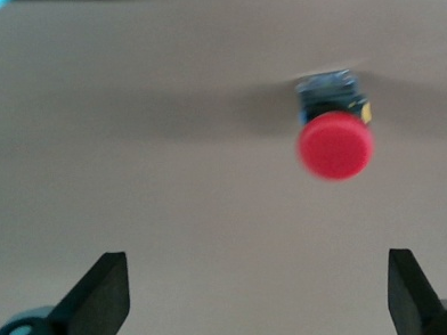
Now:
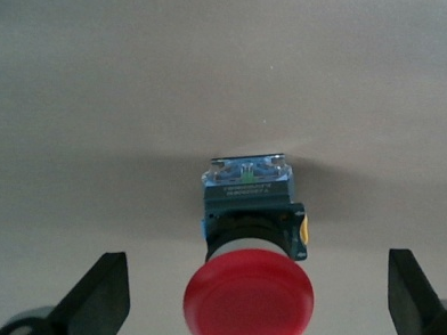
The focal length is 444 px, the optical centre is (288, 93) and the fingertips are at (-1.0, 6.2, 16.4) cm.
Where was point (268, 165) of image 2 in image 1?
[339, 77]
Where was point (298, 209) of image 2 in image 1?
[360, 99]
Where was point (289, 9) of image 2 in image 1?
out of view
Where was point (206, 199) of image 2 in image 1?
[301, 99]
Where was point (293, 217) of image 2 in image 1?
[357, 104]
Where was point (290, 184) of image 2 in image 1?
[354, 86]
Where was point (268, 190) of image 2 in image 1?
[339, 90]
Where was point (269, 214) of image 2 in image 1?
[341, 104]
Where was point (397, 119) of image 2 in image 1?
[429, 38]
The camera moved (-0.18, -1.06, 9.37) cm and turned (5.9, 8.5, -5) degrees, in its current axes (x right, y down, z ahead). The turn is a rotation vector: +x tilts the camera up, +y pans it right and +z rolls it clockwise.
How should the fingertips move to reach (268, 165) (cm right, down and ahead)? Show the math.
Match in image 1: (339, 77)
Lens distortion: small
With the camera's turn undone = (339, 77) rotated by (-5.9, -8.5, 5) degrees = (272, 124)
Parallax in y = 124 - 165 = -41 px
Pixels from centre = 124 - 93 = 31 px
Depth = (focal length · move down - pixels from centre · move ahead) / parallax = (444 · (-1.06) - 31 · 9.37) / (-41) = (-470.64 - 290.47) / (-41) = -761.11 / (-41) = 18.6 cm
Right of the camera = (x - centre x) · depth / focal length = (268 - 288) · 18.6 / 444 = -0.8 cm
Down from the camera = (y - centre y) · depth / focal length = (165 - 93) · 18.6 / 444 = 3.0 cm
From the fingertips = (right, down, depth) - fingertips = (-0.8, 3.0, 18.6) - (-1.0, 6.2, 16.4) = (0.2, -3.2, 2.2) cm
Would the fingertips close on that exact spot? no
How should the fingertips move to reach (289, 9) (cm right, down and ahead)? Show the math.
Match in image 1: out of view, so can't triangulate
Depth by eye ≈ 17.8 cm
Right of the camera = (x - centre x) · depth / focal length = (289 - 288) · 17.8 / 444 = 0.0 cm
Down from the camera = (y - centre y) · depth / focal length = (9 - 93) · 17.8 / 444 = -3.4 cm
From the fingertips = (right, down, depth) - fingertips = (0.0, -3.4, 17.8) - (-1.0, 6.2, 16.4) = (1.0, -9.6, 1.4) cm
Would the fingertips close on that exact spot? no
